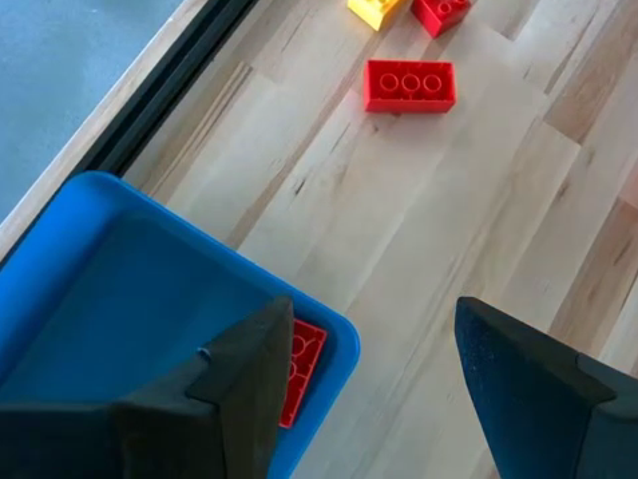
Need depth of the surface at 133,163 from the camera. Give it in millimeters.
around 316 mm
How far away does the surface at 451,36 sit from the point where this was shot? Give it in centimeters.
around 34.5 cm
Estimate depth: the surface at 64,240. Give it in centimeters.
around 26.9 cm
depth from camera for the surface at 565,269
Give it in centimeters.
around 32.1 cm
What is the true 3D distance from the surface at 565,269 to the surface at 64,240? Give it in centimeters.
around 34.7 cm
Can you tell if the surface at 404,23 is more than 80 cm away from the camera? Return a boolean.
false
